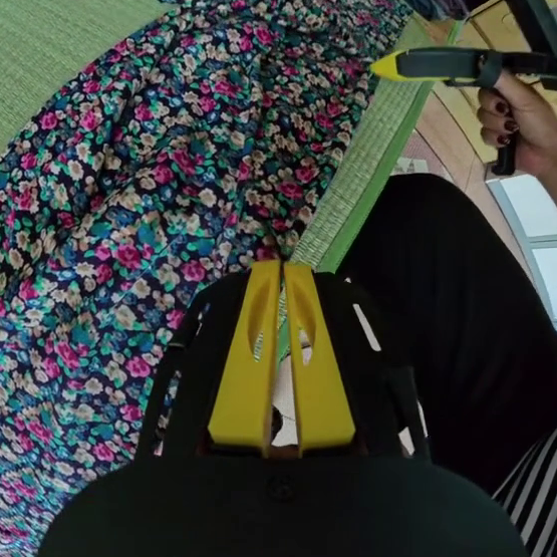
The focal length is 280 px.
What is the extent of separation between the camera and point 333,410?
0.222ft

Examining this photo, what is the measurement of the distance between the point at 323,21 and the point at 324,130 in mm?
173

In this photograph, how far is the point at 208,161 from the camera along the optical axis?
9.09 inches

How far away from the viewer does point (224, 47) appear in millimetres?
231

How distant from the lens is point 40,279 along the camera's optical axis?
0.18m

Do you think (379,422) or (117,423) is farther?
(117,423)

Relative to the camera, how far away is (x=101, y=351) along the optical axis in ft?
0.66

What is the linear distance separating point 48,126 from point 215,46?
17.9cm

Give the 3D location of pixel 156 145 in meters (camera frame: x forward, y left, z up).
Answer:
(0.217, 0.106, 0.115)

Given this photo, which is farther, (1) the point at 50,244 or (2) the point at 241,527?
(1) the point at 50,244

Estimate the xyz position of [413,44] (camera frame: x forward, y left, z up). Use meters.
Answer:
(0.323, -0.211, 0.366)

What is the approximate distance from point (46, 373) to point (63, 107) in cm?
23.5

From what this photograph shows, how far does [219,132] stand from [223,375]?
0.23 metres

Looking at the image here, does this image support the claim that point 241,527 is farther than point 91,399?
No

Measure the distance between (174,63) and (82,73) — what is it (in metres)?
0.09

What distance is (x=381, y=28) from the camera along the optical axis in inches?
11.91

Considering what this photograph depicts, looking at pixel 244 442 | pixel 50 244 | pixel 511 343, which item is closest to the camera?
pixel 244 442

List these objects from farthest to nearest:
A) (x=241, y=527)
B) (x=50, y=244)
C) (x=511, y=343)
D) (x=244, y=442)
(x=511, y=343) > (x=50, y=244) > (x=244, y=442) > (x=241, y=527)

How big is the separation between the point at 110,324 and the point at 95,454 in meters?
0.12

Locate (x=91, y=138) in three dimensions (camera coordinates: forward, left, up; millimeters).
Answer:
(196, 161, 119)

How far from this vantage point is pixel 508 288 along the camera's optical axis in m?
0.28

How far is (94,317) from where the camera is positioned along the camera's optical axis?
20.1cm

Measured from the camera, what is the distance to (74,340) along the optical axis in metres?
0.19
